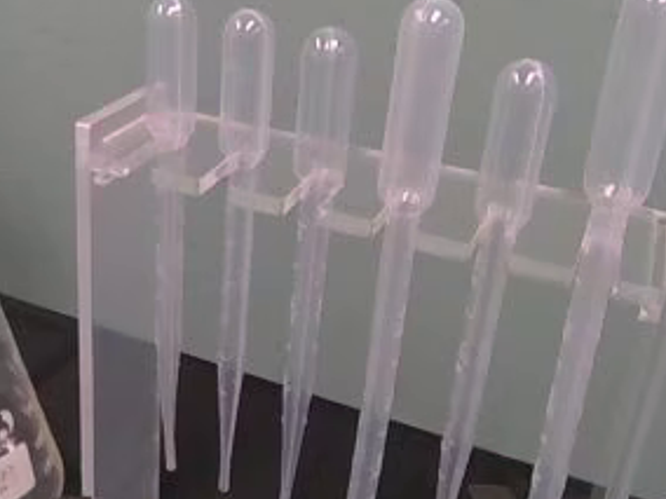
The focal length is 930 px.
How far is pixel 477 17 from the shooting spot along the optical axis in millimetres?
616

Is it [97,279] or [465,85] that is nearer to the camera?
[97,279]

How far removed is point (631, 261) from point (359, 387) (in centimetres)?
54.6

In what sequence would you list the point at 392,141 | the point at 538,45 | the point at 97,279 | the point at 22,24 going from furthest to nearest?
the point at 22,24
the point at 538,45
the point at 97,279
the point at 392,141

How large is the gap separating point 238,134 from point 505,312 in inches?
17.37

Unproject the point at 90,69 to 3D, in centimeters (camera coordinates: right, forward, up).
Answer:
(-20.2, 74.5, 15.0)

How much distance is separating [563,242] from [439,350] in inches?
19.15

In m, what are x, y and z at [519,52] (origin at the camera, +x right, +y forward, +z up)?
(0.121, 0.617, 0.130)

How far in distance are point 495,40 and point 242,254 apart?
40.6 centimetres

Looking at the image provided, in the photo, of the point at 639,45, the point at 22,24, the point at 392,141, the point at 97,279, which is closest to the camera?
the point at 639,45

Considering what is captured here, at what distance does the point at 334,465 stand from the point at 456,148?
30.4cm

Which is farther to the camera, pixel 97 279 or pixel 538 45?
pixel 538 45

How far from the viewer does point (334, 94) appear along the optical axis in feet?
0.741

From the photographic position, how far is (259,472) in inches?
15.90

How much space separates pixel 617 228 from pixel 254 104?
93 mm

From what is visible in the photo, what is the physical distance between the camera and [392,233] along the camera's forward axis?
0.233m

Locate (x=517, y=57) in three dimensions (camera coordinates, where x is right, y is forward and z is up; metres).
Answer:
(0.119, 0.618, 0.127)

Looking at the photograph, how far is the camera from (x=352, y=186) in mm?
239

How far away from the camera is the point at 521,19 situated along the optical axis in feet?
1.993

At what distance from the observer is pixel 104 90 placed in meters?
0.748

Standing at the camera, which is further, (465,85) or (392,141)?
(465,85)

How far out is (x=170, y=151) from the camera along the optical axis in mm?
251

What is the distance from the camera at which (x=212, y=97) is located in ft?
2.344
